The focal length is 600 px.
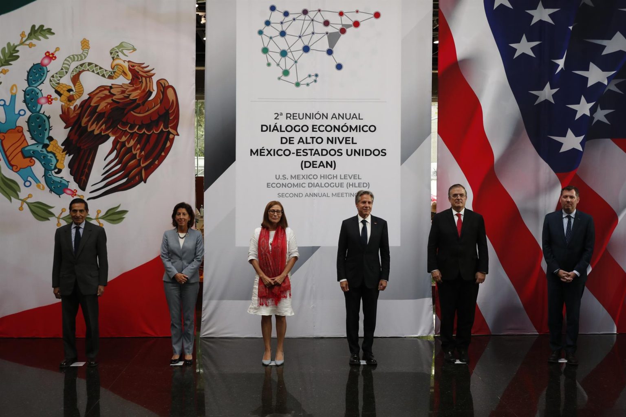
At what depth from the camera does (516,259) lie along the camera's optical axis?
21.4ft

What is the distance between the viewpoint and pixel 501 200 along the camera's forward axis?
6508 millimetres

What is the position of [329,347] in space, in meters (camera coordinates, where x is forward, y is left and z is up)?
(6.01, -0.16, -1.39)

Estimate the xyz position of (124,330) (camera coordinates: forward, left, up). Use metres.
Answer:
(6.38, 2.00, -1.29)

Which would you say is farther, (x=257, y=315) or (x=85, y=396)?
(x=257, y=315)

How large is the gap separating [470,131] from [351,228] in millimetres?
2040

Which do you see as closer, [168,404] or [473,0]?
[168,404]

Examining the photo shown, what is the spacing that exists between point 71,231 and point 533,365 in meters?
4.26

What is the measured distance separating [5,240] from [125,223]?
125 centimetres

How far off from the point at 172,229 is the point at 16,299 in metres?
2.24

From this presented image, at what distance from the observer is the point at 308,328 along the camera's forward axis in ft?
21.0

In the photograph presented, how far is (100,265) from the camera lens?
5305 millimetres

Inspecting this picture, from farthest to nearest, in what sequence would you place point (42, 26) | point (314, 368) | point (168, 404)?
point (42, 26), point (314, 368), point (168, 404)

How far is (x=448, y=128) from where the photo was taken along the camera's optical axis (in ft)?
21.2

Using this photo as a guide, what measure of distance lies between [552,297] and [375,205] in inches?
77.0

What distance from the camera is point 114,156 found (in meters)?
6.29

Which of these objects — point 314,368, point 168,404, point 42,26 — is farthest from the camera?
point 42,26

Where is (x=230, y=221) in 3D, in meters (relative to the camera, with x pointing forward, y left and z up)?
(6.34, 0.86, -0.14)

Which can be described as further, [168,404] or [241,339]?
[241,339]

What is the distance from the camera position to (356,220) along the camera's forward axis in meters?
5.38

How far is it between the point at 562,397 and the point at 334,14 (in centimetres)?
428

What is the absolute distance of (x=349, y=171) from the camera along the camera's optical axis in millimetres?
6391

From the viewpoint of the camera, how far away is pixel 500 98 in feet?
21.3
